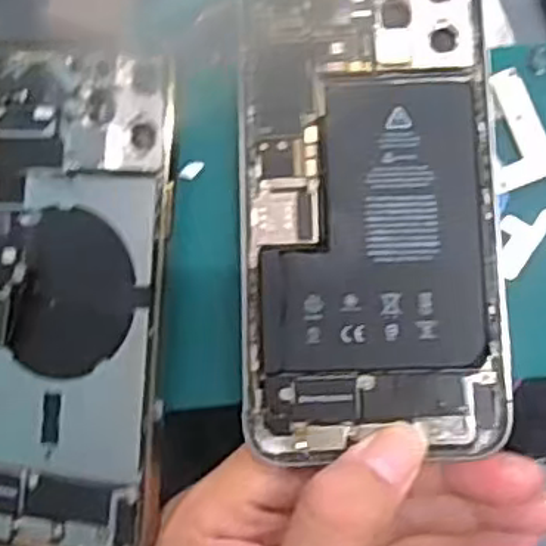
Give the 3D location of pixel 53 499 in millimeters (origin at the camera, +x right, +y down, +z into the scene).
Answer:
(-66, 69, 268)

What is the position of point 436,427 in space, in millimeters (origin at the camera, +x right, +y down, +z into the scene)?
(48, 45, 241)

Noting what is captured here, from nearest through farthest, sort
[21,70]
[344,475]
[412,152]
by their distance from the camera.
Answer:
1. [344,475]
2. [412,152]
3. [21,70]

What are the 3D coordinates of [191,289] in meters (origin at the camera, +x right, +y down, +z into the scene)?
(-0.025, 0.005, 0.265)

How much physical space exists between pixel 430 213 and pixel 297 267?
44 mm

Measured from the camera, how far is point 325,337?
0.814 feet

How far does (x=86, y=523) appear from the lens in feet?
0.86

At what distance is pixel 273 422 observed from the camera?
25.1 centimetres

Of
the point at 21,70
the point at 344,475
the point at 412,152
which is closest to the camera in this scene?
the point at 344,475

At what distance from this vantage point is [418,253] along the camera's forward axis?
0.24 metres

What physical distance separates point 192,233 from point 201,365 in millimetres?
41

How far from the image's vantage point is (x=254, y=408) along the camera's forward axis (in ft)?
0.82

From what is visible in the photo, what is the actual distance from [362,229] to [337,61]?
0.05 meters

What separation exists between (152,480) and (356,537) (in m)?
0.07

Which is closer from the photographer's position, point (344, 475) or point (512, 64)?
point (344, 475)

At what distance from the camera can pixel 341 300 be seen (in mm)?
248

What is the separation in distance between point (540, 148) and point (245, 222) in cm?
9.6

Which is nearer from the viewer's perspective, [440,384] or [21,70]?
[440,384]

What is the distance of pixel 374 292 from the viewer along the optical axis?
9.71 inches

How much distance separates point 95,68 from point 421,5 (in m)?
0.11

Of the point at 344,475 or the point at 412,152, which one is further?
the point at 412,152

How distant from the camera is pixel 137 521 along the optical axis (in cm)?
25.4

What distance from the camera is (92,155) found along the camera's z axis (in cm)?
26.3
